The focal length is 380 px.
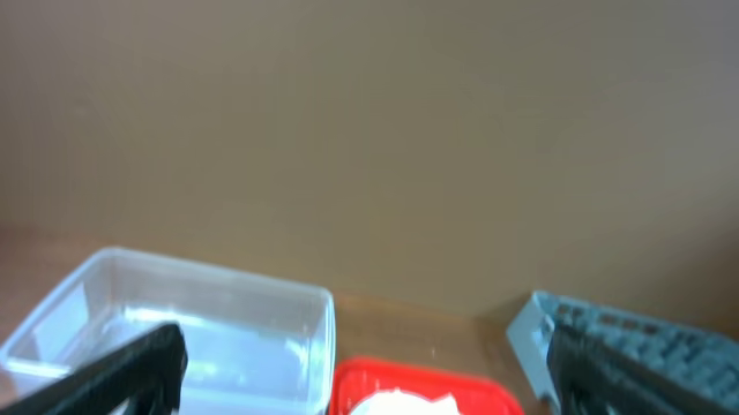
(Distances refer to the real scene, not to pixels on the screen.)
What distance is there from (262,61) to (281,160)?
14.5 cm

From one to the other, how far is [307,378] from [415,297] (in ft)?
0.906

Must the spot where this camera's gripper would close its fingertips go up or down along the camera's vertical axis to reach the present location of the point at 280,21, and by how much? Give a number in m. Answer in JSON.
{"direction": "up", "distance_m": 0.278}

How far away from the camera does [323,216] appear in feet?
2.061

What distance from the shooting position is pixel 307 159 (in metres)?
0.580

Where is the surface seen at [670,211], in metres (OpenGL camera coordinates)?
(0.530, -0.004, -0.654)

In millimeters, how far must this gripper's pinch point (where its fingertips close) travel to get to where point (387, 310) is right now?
622

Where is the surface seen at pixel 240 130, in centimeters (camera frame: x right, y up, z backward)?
(-19.1, 11.6, -55.3)

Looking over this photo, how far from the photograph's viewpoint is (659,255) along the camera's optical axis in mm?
700

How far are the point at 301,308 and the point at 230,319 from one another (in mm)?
109

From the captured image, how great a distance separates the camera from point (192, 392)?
36.8 centimetres

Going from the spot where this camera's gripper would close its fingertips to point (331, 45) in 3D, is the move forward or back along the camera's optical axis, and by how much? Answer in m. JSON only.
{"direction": "forward", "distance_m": 0.406}

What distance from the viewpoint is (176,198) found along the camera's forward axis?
0.602 meters

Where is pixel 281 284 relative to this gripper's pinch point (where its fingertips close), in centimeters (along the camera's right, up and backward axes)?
(-12.3, -7.1, -42.6)

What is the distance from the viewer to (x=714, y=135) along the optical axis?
23.21 inches

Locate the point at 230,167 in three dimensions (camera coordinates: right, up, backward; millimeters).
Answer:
(-217, 64, -579)

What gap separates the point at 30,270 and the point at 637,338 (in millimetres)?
1075

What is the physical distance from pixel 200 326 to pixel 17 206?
36.8 centimetres

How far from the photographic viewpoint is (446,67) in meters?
0.521

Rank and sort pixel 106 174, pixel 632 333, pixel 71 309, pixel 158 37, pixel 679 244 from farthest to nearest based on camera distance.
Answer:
1. pixel 632 333
2. pixel 679 244
3. pixel 106 174
4. pixel 158 37
5. pixel 71 309

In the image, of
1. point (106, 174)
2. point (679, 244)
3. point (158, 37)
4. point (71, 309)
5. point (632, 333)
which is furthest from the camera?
point (632, 333)

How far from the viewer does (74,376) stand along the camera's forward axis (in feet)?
0.216

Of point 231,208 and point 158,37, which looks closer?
point 158,37

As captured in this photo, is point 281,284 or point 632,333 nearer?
point 281,284

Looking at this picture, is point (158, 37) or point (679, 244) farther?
point (679, 244)

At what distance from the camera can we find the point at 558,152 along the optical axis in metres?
0.591

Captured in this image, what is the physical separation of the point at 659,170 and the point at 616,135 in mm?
112
